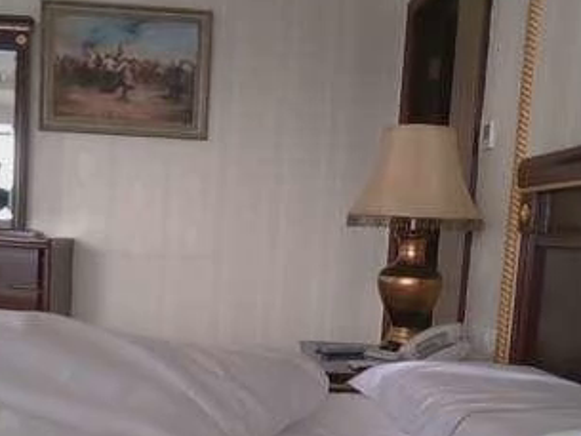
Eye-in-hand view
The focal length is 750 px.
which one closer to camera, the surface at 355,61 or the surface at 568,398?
The surface at 568,398.
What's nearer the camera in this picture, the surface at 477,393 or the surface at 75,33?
The surface at 477,393.
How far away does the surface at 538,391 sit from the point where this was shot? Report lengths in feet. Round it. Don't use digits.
Five feet.
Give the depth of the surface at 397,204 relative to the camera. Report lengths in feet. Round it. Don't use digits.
Eight feet.
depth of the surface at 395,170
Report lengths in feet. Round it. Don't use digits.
Eight feet.
